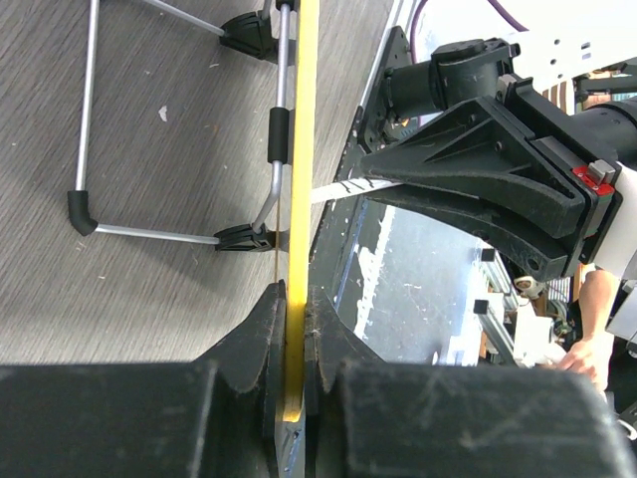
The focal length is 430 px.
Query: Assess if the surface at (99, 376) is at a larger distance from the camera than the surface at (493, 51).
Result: no
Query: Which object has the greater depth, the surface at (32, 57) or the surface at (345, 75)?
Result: the surface at (345, 75)
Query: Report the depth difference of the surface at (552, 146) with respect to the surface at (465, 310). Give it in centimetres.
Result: -59.3 centimetres
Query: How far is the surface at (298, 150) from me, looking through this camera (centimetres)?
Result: 12.6 centimetres
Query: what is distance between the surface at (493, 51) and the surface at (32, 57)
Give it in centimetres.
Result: 40.7 centimetres
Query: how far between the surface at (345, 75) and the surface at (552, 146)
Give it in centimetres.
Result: 30.2 centimetres
